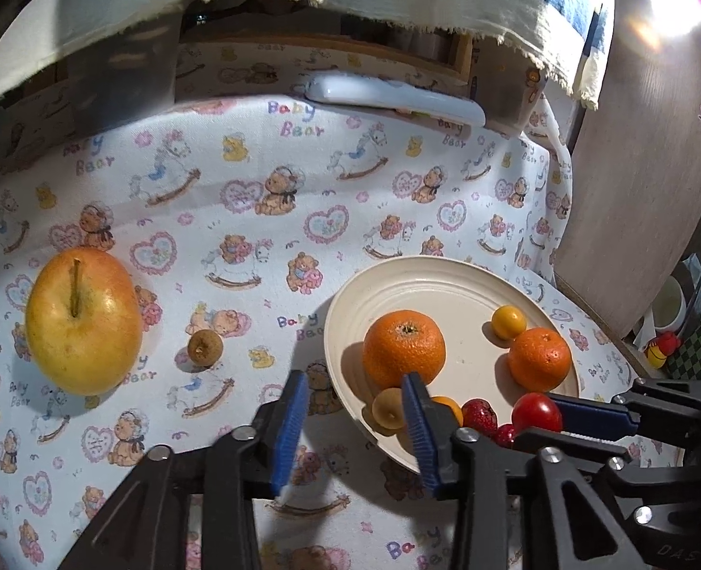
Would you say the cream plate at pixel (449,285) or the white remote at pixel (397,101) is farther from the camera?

The cream plate is further away.

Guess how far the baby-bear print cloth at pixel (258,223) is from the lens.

That's 19.6 cm.

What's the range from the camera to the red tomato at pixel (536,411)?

Roughly 9.9 cm.

